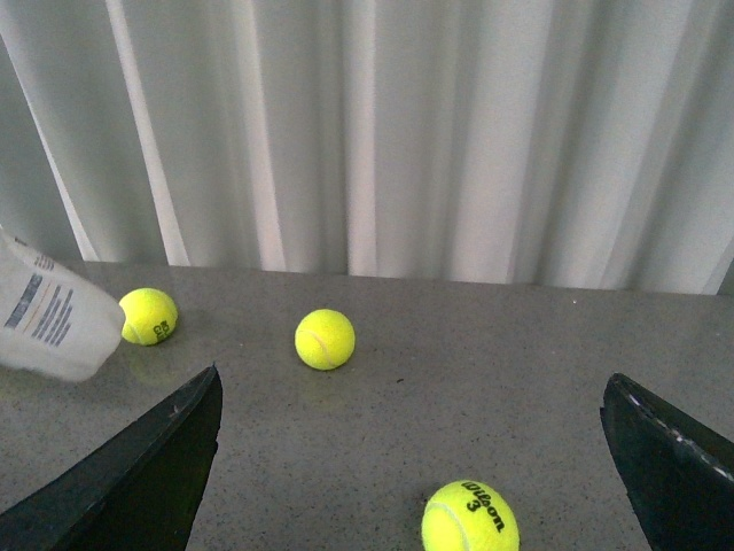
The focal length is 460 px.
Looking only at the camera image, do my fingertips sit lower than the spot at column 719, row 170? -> yes
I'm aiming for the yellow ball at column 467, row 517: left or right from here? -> right
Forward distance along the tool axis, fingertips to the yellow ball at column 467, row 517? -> 10.8 cm
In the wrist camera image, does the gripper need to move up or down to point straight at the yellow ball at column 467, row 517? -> down
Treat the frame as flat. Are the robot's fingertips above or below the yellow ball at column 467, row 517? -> above
